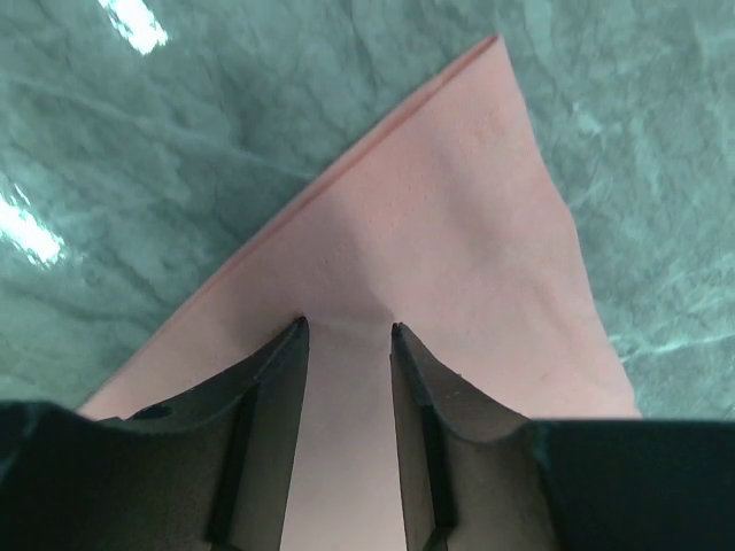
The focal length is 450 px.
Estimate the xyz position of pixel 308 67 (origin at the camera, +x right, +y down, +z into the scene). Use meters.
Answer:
(-0.016, -0.059, 0.125)

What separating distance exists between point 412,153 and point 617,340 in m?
0.148

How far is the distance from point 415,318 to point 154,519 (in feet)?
0.411

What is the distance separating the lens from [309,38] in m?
0.122

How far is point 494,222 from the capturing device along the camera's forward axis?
164mm

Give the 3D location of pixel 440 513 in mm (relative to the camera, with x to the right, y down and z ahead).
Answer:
(10, 33, 62)

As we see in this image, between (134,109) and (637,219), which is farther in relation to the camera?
(637,219)

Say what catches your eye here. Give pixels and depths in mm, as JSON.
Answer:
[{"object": "pink cloth", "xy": [459, 229], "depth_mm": 161}]

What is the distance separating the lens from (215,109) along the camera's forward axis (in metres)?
0.120

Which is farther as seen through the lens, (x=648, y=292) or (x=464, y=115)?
(x=648, y=292)

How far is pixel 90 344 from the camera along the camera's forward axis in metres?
0.130

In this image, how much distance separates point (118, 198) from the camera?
0.392 feet

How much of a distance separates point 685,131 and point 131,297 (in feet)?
0.715

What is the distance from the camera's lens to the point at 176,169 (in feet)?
0.400

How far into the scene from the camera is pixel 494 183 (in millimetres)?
159

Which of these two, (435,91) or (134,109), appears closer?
(134,109)

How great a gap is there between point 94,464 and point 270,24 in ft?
0.374

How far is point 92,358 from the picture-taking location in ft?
0.432
